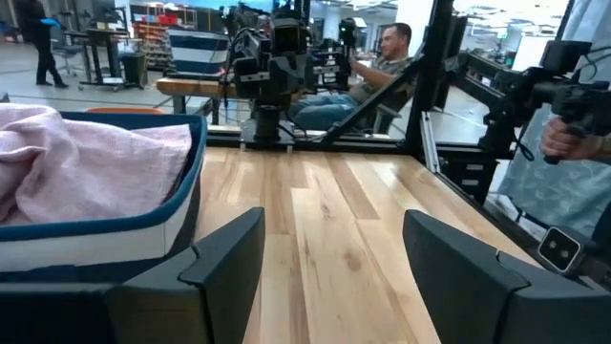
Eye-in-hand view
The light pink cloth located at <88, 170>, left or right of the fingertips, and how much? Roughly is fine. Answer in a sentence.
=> The sideways correction needed to align the end effector with the light pink cloth located at <88, 170> is 8 inches left.
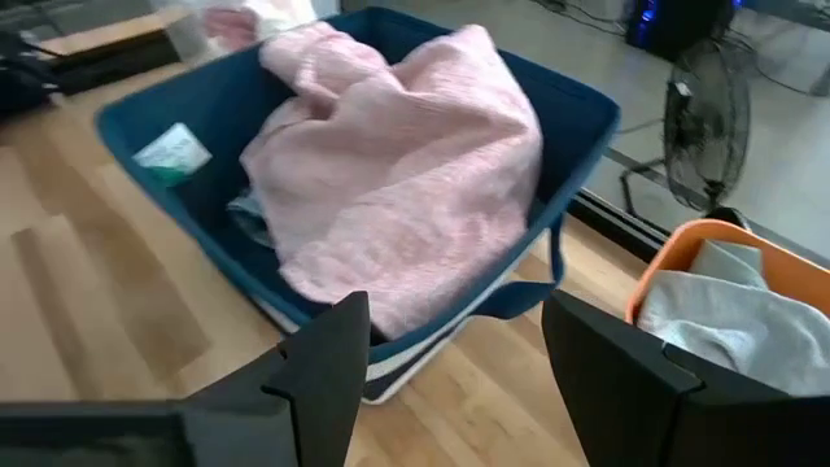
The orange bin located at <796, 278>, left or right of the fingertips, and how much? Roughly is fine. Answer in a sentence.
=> The sideways correction needed to align the end effector with the orange bin located at <796, 278> is 10 inches right.
